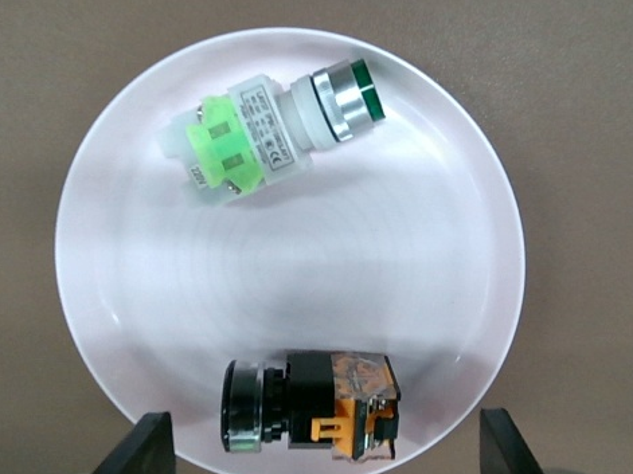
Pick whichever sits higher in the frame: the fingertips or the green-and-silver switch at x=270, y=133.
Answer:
the green-and-silver switch at x=270, y=133
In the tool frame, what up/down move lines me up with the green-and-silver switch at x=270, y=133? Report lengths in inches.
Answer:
up 3.6 inches
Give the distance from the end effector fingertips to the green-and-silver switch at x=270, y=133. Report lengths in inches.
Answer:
3.8 inches
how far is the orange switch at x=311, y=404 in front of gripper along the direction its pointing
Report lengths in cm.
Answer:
3.0 centimeters
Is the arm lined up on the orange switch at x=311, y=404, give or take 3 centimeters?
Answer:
yes
